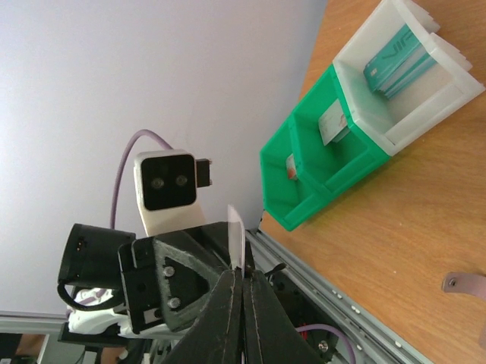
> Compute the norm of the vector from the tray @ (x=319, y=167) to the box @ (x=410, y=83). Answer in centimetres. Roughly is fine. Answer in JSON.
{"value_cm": 17}
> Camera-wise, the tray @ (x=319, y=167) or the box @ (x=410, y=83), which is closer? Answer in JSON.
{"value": "box"}
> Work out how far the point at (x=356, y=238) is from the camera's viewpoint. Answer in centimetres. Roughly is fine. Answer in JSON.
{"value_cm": 44}
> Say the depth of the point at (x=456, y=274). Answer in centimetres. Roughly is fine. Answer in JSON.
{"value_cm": 28}
